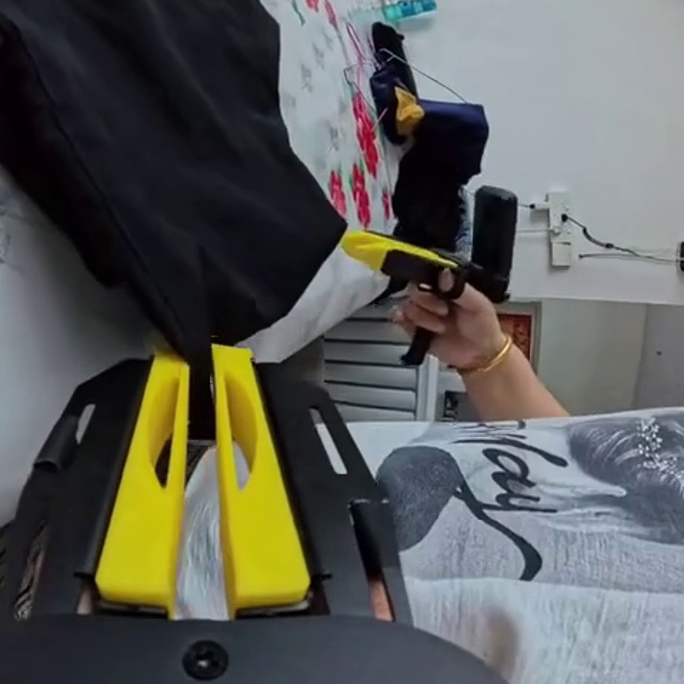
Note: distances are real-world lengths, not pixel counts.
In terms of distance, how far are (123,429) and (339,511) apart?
0.167 ft

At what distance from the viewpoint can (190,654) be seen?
0.140 ft

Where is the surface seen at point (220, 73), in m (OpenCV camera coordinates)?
(-0.072, -0.190, 0.238)

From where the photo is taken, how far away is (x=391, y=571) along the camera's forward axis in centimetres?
6.9

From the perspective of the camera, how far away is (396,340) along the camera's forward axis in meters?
1.544

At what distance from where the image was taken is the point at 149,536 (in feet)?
0.199

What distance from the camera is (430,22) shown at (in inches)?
50.49

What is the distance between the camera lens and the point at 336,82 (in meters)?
0.573

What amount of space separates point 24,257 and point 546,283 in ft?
5.082

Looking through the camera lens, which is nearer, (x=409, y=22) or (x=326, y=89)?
(x=326, y=89)

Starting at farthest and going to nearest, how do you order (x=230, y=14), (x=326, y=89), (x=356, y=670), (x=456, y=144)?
(x=456, y=144) > (x=326, y=89) > (x=230, y=14) > (x=356, y=670)

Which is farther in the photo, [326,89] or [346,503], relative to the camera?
[326,89]

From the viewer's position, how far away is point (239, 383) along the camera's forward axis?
10.5 centimetres

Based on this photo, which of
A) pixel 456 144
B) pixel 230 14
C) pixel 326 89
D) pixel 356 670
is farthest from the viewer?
pixel 456 144

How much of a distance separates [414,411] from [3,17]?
158.7 cm

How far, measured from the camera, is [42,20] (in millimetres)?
108

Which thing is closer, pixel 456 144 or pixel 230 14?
pixel 230 14

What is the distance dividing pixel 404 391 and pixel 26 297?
59.20 inches

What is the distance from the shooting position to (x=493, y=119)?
1.338 m

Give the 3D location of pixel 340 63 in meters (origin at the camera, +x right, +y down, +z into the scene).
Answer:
(0.028, -0.473, 0.608)

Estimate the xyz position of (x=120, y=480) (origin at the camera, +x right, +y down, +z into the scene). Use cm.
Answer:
(-4.3, 2.8, 6.9)

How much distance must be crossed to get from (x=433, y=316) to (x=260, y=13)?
12.67 inches

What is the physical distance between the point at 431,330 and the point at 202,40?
326 mm
